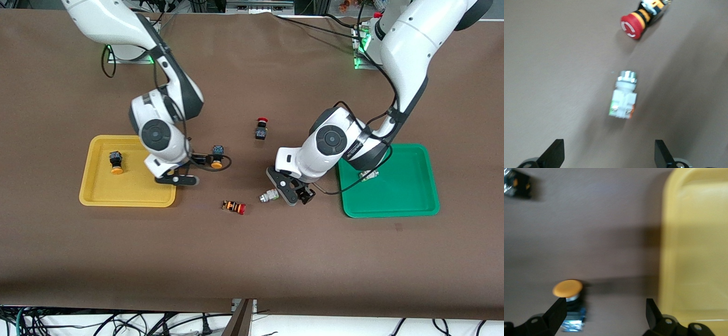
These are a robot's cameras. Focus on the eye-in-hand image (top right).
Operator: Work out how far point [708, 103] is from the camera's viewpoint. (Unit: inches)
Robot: approx. 9.7 in
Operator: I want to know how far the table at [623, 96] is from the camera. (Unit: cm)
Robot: approx. 20.5 cm
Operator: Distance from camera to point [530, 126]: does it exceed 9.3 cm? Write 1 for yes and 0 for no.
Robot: 1
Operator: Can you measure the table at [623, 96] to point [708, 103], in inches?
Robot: approx. 5.8 in
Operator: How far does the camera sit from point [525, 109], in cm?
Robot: approx. 23.0 cm
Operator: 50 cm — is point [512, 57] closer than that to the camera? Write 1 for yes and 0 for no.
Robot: 1
